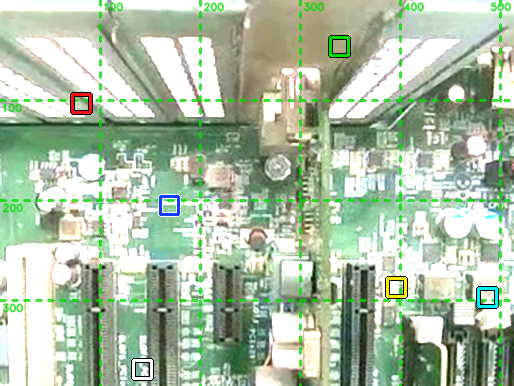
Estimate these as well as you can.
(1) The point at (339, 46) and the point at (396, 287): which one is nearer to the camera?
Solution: point at (339, 46)
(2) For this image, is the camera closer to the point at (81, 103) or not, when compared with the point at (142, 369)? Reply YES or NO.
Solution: YES
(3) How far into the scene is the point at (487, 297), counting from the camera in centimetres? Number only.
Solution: 19.2
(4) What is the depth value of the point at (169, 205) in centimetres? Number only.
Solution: 19.7
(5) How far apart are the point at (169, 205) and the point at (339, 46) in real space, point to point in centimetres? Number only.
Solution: 9.9
